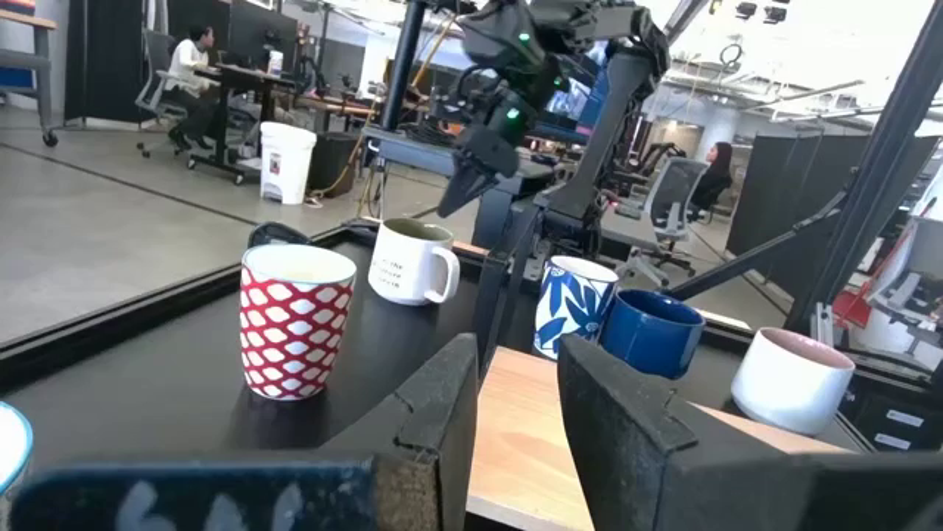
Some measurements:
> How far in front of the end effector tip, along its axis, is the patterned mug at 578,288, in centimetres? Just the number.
39.6
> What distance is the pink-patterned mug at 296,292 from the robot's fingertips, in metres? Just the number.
0.271
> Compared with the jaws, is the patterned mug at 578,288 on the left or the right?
right
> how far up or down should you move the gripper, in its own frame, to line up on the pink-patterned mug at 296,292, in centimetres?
7.7 down
